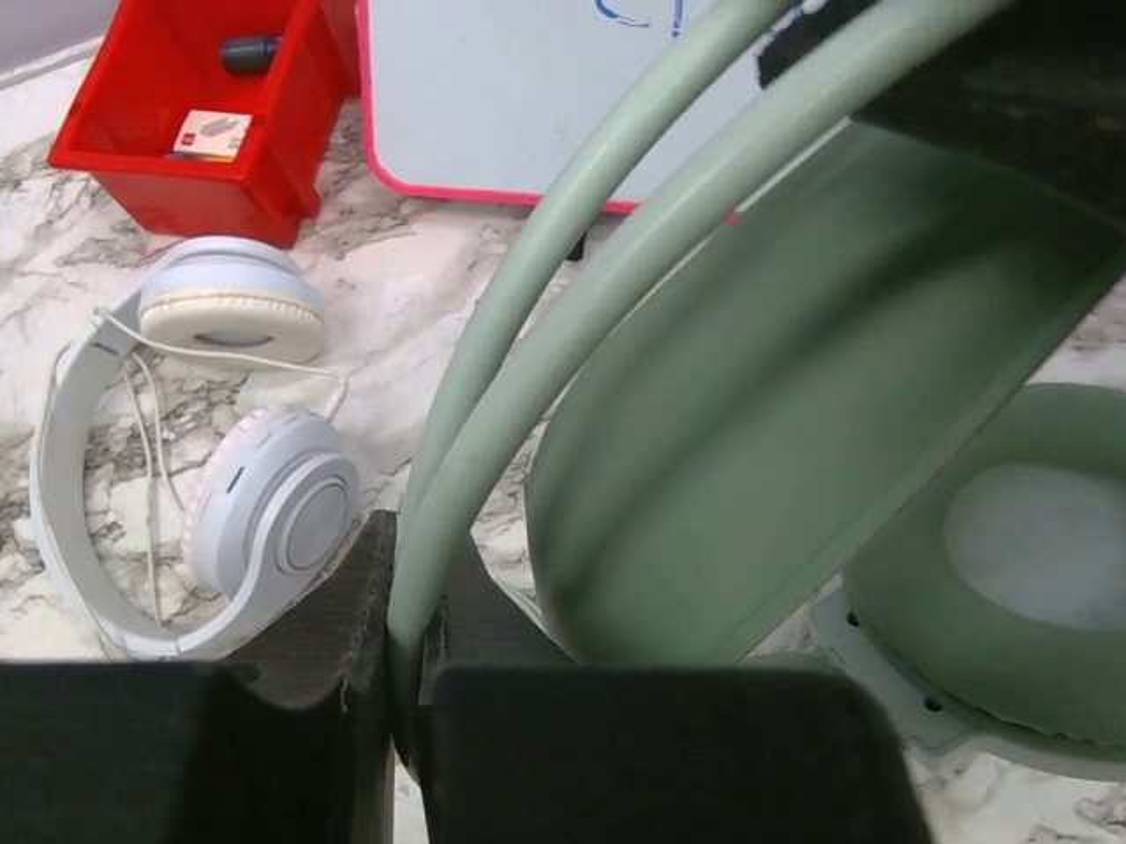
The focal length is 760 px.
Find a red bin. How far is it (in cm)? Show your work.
Position in the image: (157, 78)
Edge pixels: (76, 95), (333, 126)
Size in the image = sqrt((333 - 76)^2 + (126 - 95)^2) = 259 px
Actual size: about 14.0 cm
Distance from the camera = focal length * actual size / size in the image = 760 * 14.0 / 259 = 41.1 cm
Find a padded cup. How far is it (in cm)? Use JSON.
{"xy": [1091, 686], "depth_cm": 17.1}
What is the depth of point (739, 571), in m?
0.099
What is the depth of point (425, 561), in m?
0.093
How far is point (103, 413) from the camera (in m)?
0.431
